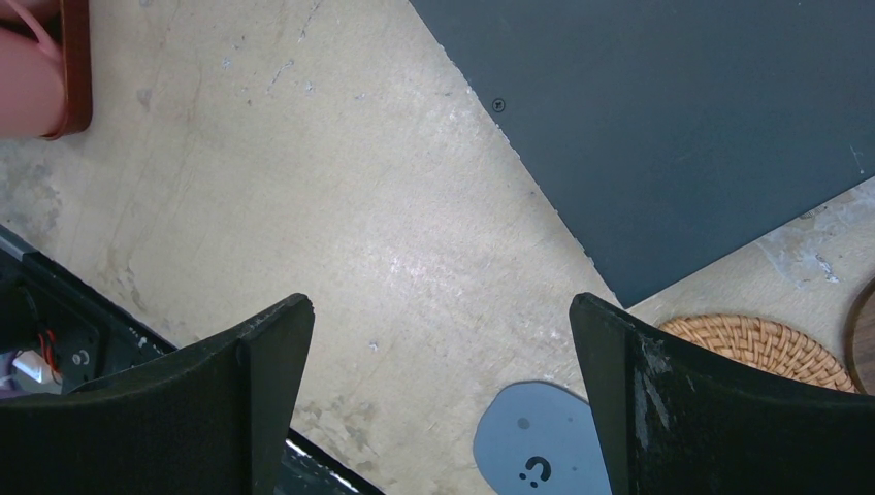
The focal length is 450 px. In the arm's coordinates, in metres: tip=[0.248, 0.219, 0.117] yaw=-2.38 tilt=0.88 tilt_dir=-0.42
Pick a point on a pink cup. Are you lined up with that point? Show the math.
Pink cup: pixel (31, 67)
Where the gripper would land if it went straight down: (521, 265)
Offset right in the image: about -0.338 m
Offset up in the image: about 0.128 m
Image right, in the arm's axes = (cos(yaw), sin(yaw)) = (cos(-2.38), sin(-2.38)) = (-0.724, -0.690)
Image up, in the arm's axes = (-sin(yaw), cos(yaw)) = (0.690, -0.724)
Move = offset right * image right + offset up * image up = -0.338 * (-0.724, -0.690) + 0.128 * (0.690, -0.724) = (0.333, 0.141) m
Goal = tip + move = (0.248, 0.219) + (0.333, 0.141) = (0.581, 0.360) m
Distance to move = sqrt(0.333^2 + 0.141^2) = 0.362 m
Lined up (within 0.02 m)? 0.362 >= 0.02, so no
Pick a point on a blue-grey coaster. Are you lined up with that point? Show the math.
Blue-grey coaster: pixel (536, 438)
Where the gripper would land if it went straight down: (521, 265)
Offset right in the image: about 0.009 m
Offset up in the image: about -0.100 m
Image right, in the arm's axes = (cos(yaw), sin(yaw)) = (cos(-2.38), sin(-2.38)) = (-0.724, -0.690)
Image up, in the arm's axes = (-sin(yaw), cos(yaw)) = (0.690, -0.724)
Move = offset right * image right + offset up * image up = 0.009 * (-0.724, -0.690) + (-0.100) * (0.690, -0.724) = (-0.076, 0.066) m
Goal = tip + move = (0.248, 0.219) + (-0.076, 0.066) = (0.172, 0.285) m
Distance to move = sqrt((-0.076)^2 + 0.066^2) = 0.101 m
Lined up (within 0.02 m)? 0.101 >= 0.02, so no
